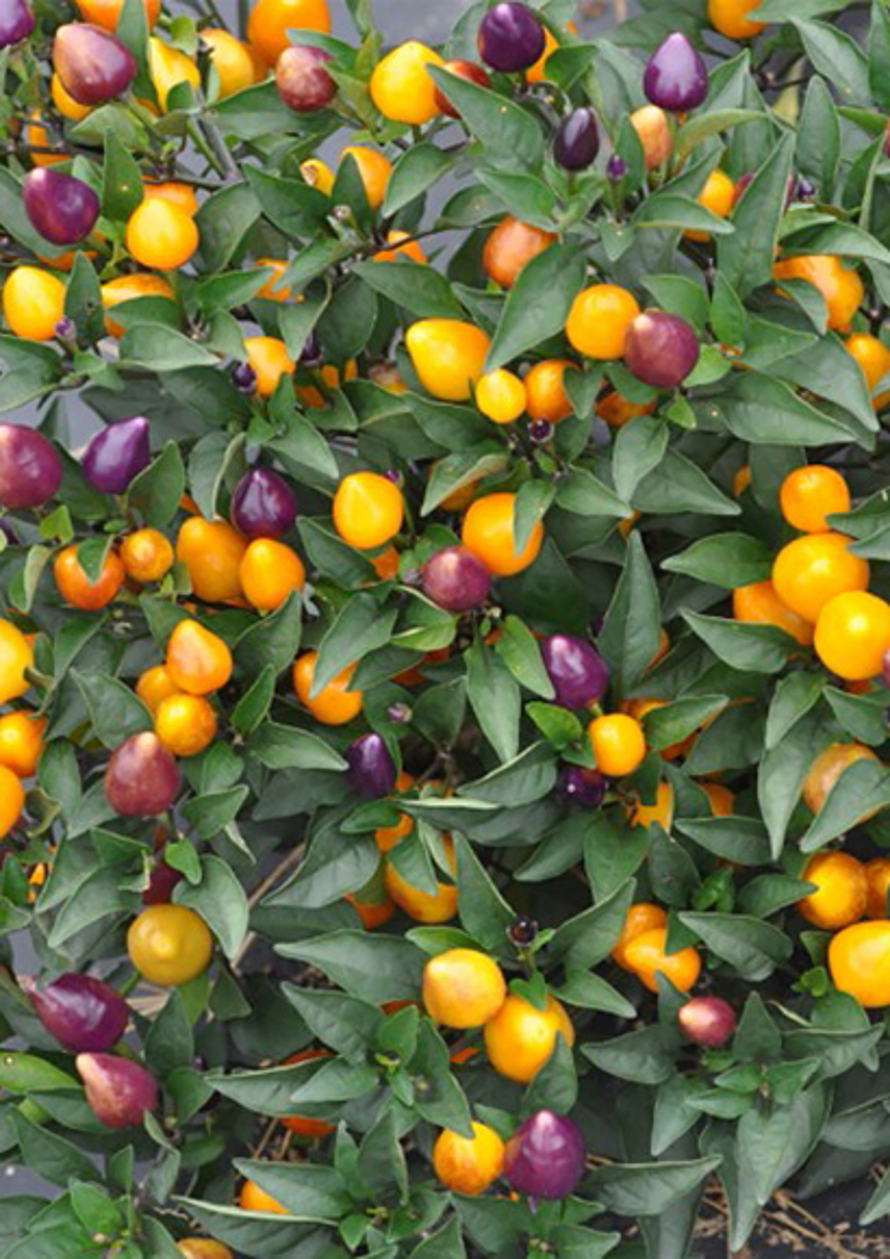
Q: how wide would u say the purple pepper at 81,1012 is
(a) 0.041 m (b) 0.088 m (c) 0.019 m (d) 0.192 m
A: c
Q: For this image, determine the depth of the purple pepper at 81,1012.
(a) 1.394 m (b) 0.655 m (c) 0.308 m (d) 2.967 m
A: b
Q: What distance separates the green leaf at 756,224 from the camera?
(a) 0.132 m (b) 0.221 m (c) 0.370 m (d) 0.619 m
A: d
